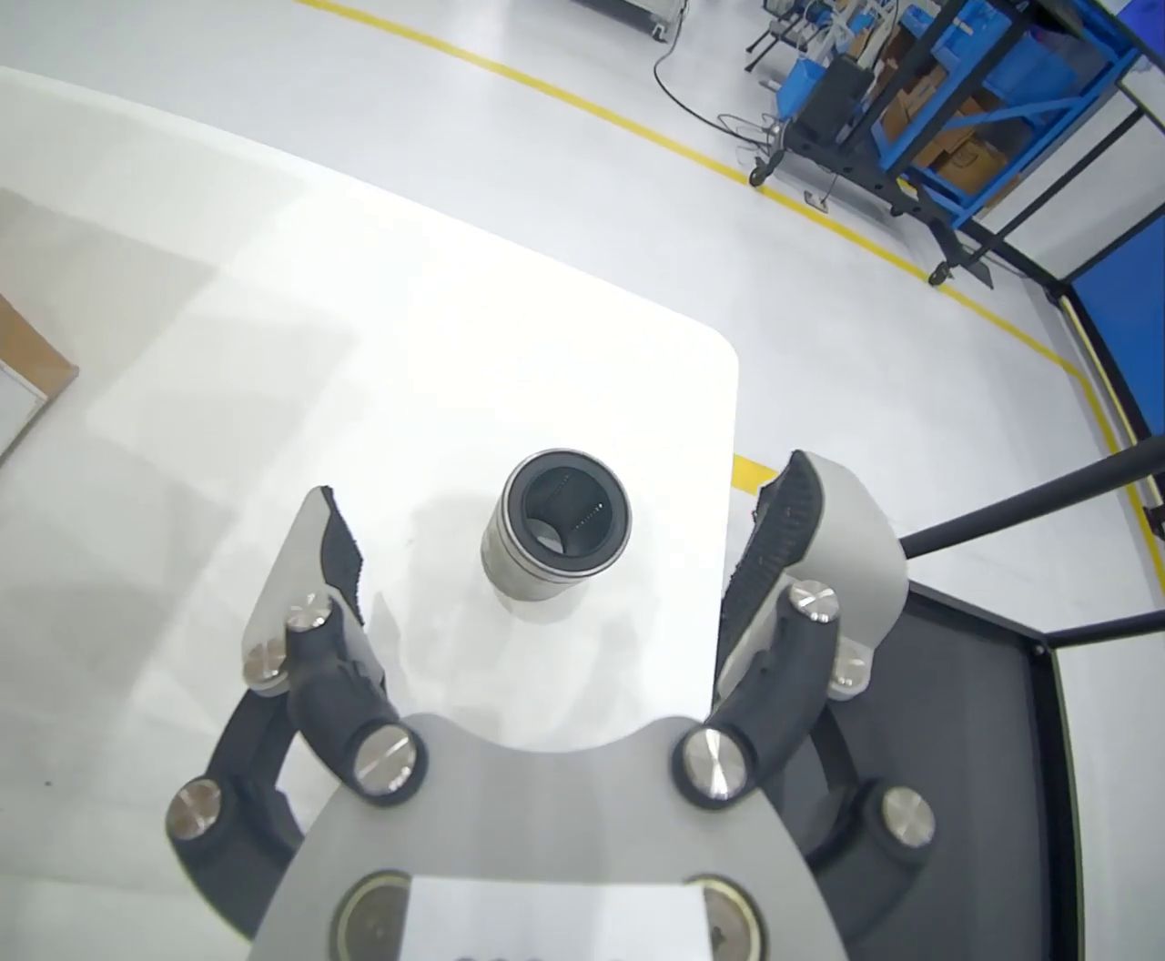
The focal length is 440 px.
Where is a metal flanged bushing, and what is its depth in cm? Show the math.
Pixel: (543, 559)
Edge pixels: (520, 464), (580, 580)
Apparent size = sqrt((580 - 520)^2 + (580 - 464)^2) = 131 px
Real size ≈ 4.9 cm
Depth = focal length * real size / apparent size = 440 * 4.9 / 131 = 16.5 cm
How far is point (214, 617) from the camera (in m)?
0.179
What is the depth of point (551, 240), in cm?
128.7
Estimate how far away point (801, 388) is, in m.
1.324
